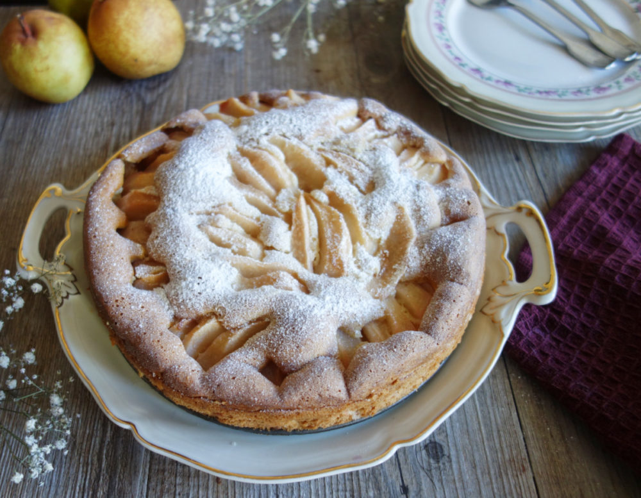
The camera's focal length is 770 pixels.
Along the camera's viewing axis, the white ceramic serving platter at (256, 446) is 0.476 m out.
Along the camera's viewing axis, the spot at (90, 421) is 0.521 m out.
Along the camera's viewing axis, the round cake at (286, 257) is 0.500 m out.
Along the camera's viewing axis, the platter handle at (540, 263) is 0.532 m out.
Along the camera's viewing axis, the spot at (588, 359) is 0.532 m out.
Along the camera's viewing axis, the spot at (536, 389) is 0.541 m out.
